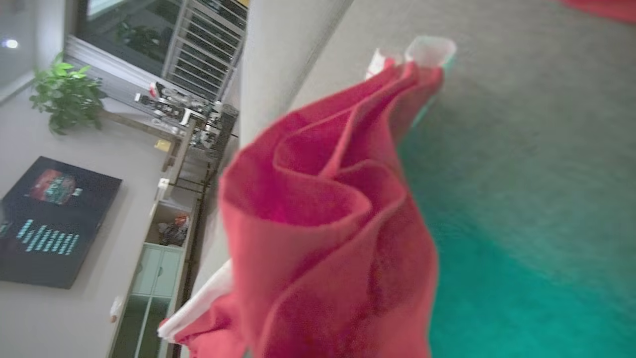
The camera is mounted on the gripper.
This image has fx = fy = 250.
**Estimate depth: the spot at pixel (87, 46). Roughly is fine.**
The camera is 303 cm from the spot at pixel (87, 46).

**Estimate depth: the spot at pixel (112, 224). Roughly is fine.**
The camera is 233 cm from the spot at pixel (112, 224).

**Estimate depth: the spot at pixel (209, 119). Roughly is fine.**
The camera is 286 cm from the spot at pixel (209, 119).

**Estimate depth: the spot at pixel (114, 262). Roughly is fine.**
The camera is 215 cm from the spot at pixel (114, 262).

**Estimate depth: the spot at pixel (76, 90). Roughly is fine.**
The camera is 258 cm from the spot at pixel (76, 90).

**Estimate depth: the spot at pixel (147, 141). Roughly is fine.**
The camera is 321 cm from the spot at pixel (147, 141).

